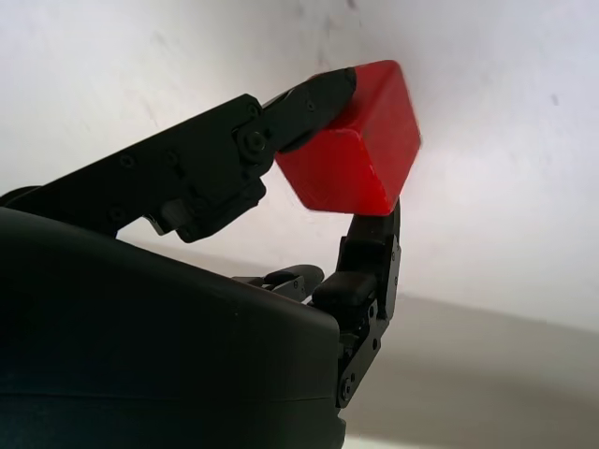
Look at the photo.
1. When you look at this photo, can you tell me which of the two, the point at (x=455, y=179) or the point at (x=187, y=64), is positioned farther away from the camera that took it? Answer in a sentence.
Between the point at (x=187, y=64) and the point at (x=455, y=179), the one that lies farther from the camera is the point at (x=455, y=179).
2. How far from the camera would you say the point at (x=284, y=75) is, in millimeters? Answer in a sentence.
The point at (x=284, y=75) has a depth from the camera of 250 mm.
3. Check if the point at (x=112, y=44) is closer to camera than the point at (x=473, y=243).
yes
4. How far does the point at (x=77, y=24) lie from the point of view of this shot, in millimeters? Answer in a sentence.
From the viewpoint of this photo, the point at (x=77, y=24) is 238 mm away.
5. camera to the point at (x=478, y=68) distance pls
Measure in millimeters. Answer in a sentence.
The point at (x=478, y=68) lies at roughly 219 mm from the camera.
